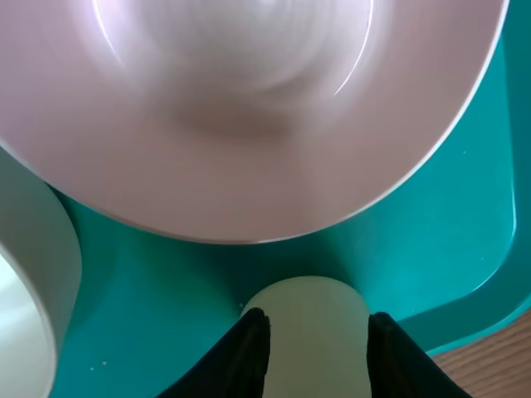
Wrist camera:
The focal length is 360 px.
Question: Is the target, the pink-white bowl @ [241, 100], left or right of where the fingers are?
Answer: left

Question: Please report the left/right offset of the white cup @ [301, 325] from the gripper. Answer in cm. Just the number. Count right as positive.
Answer: -0.5

Question: Need the vertical delta between the gripper's pointing axis and the pink-white bowl @ [241, 100] in gripper coordinates. Answer in cm. Just the number. Count down as positive.
Answer: -5.0

